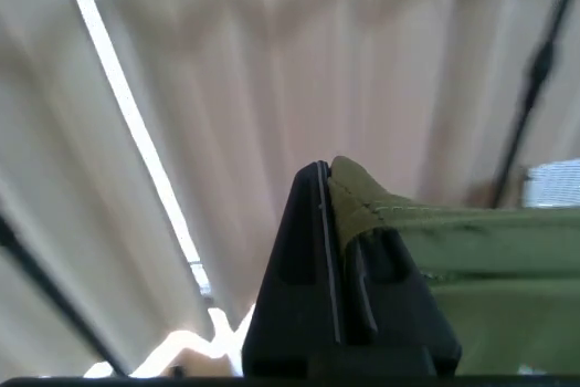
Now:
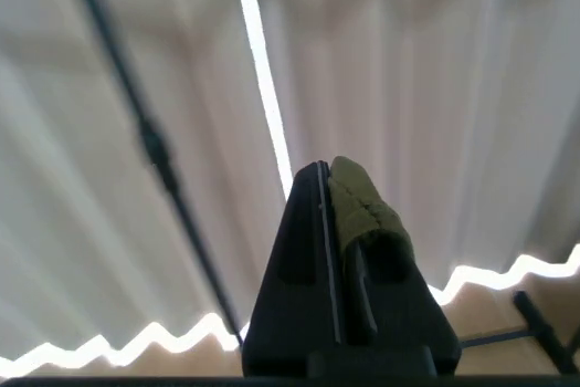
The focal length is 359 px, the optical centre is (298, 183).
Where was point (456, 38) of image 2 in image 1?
[318, 53]
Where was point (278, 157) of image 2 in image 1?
[154, 176]
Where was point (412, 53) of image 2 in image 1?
[280, 68]
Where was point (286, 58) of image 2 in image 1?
[145, 78]
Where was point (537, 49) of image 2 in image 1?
[393, 61]
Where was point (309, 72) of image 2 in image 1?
[176, 90]
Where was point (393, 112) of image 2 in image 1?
[269, 125]
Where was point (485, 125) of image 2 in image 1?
[359, 131]
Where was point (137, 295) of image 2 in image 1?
[13, 344]
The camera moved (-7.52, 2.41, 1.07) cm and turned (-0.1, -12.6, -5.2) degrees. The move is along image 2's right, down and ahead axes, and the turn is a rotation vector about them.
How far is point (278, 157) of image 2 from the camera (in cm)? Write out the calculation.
Match in image 1: (154, 176)
Lens distortion: small
Without the rotation = (154, 176) rotated by (0.1, 12.6, 5.2) degrees = (241, 167)
Shift in x = 241 − 278 = -37 px
Pixels from centre = 241 − 298 = -57 px
Depth = (focal length × move right − pixels from centre × move ahead) / shift = (359 × (-7.52) − (-57) × 1.07) / (-37) = (-2699.68 − (-60.99)) / (-37) = -2638.69 / (-37) = 71.3 cm
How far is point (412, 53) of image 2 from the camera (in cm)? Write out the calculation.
Match in image 1: (280, 68)
Lens distortion: small
Without the rotation = (280, 68) rotated by (0.1, 12.6, 5.2) degrees = (370, 68)
Shift in x = 370 − 412 = -42 px
Pixels from centre = 370 − 298 = 72 px
Depth = (focal length × move right − pixels from centre × move ahead) / shift = (359 × (-7.52) − 72 × 1.07) / (-42) = (-2699.68 − 77.04) / (-42) = -2776.72 / (-42) = 66.1 cm
